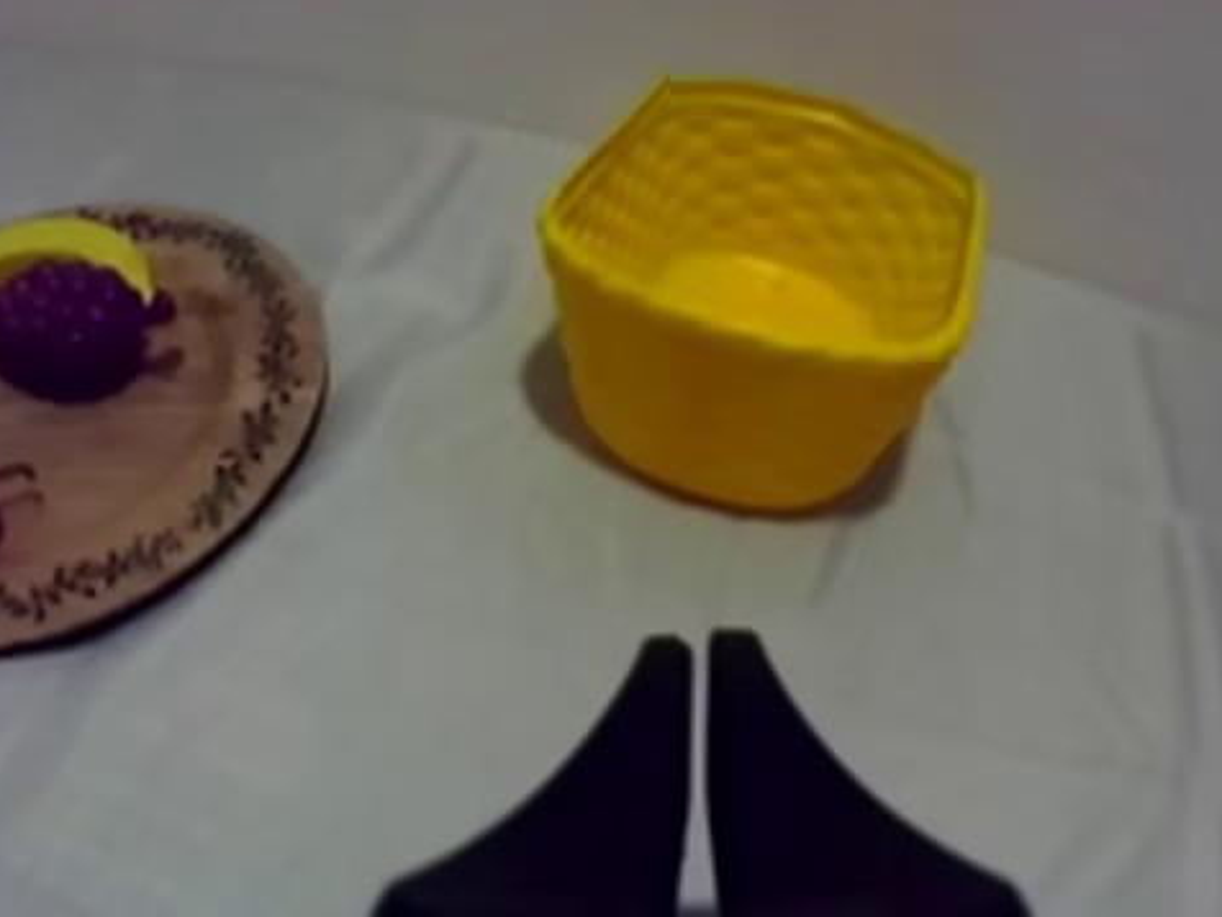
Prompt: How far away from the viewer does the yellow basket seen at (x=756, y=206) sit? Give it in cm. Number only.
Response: 55.5

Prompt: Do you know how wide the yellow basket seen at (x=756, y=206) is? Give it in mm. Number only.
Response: 172

